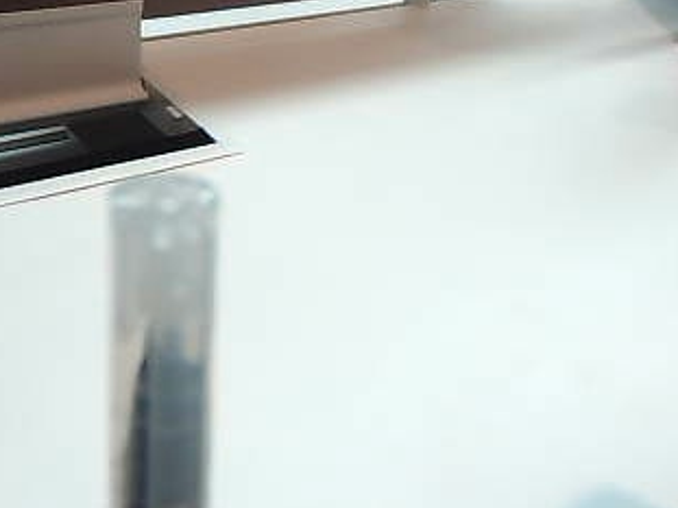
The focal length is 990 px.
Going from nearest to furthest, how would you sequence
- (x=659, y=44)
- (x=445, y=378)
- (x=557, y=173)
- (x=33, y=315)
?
1. (x=33, y=315)
2. (x=445, y=378)
3. (x=557, y=173)
4. (x=659, y=44)

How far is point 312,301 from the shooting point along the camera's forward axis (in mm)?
502

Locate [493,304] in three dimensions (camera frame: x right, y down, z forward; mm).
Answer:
(81, 26, 535)

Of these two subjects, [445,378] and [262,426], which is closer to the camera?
[262,426]

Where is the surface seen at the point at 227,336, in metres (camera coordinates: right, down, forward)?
(-0.052, 0.039, 0.466)

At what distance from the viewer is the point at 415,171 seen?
63.3cm

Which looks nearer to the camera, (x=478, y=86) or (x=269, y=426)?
(x=269, y=426)

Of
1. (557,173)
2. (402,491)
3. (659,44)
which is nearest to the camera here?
(402,491)

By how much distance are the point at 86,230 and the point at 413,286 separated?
0.17 metres

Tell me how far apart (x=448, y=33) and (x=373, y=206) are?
30.4cm

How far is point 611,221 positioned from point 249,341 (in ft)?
0.91

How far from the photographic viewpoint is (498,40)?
853 millimetres

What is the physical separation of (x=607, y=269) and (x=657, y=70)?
34.7 cm

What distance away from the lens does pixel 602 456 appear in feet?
1.51

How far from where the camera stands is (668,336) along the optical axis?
1.790ft

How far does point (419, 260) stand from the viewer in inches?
21.76

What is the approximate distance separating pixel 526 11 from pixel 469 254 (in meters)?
0.43

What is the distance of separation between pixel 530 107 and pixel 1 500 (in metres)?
0.51

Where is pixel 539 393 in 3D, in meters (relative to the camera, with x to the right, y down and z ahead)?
(0.094, 0.065, 0.485)

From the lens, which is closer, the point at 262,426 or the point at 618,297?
the point at 262,426

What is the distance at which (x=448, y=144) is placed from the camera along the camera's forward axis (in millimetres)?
674

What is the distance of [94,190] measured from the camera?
53.9 centimetres

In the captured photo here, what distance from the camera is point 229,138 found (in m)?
0.62
